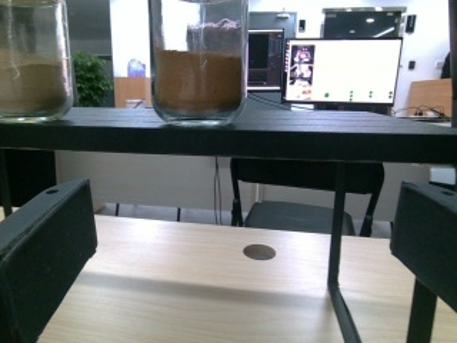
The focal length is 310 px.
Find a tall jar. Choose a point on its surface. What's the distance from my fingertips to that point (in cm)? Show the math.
Where the fingertips would meet: pixel (238, 188), depth ≈ 11.2 cm
Tall jar: pixel (197, 26), depth ≈ 16.3 cm
Forward = object depth - fingertip depth = 16.3 - 11.2 = 5.1 cm
Right of the fingertips ≈ -1.7 cm
Down from the fingertips ≈ -8.2 cm
Straight-line distance = √(forward² + right² + down²) = √(5.1² + (-1.7)² + (-8.2)²) = 9.8 cm
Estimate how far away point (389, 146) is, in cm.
16.1
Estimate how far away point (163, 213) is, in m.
1.736
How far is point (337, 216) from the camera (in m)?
0.374
